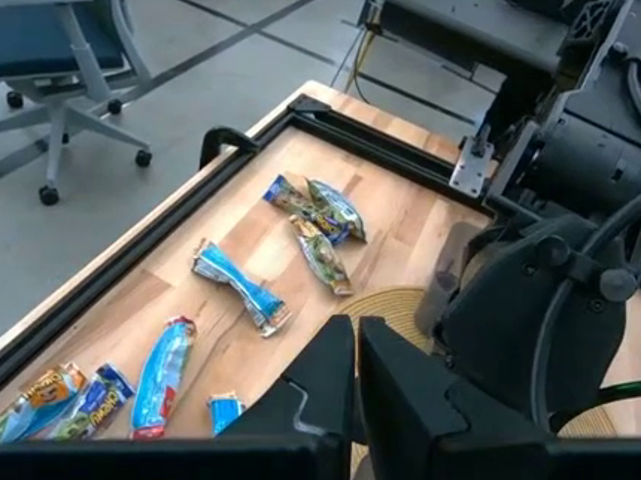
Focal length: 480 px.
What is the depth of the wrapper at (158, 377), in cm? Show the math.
True span: about 3.5 cm
Endpoints: (142, 372), (179, 384)
Apparent span = sqrt((179 - 142)^2 + (384 - 372)^2) = 39 px
Distance = focal length * true span / apparent span = 480 * 3.5 / 39 = 43.1 cm
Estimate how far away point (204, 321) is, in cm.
51.1
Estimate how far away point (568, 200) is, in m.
0.24
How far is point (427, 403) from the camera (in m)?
0.07
